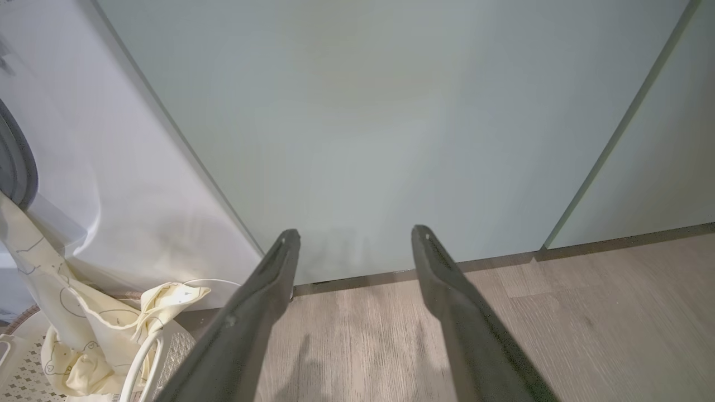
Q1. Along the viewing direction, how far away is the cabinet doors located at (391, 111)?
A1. Close to 231 mm.

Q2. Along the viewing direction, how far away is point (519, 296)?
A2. Close to 481 mm.

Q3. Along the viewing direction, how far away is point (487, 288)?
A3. Close to 499 mm.

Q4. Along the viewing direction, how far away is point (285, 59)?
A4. Close to 191 mm.

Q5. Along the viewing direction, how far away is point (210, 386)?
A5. Close to 53 mm.

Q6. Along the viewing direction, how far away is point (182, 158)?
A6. Close to 243 mm.

